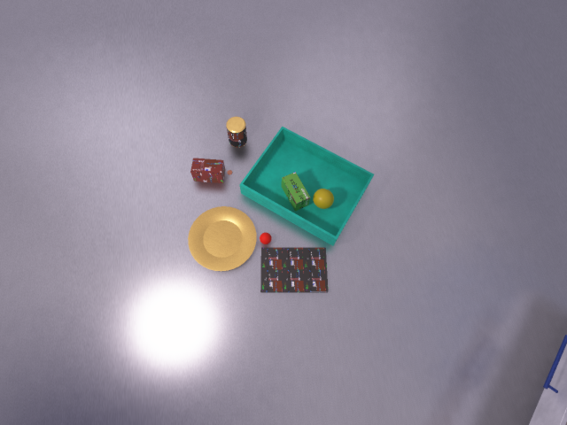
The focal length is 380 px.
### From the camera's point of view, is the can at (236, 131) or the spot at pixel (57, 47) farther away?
spot at pixel (57, 47)

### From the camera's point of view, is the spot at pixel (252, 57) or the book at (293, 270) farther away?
spot at pixel (252, 57)

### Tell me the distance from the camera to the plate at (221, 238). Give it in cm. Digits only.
138

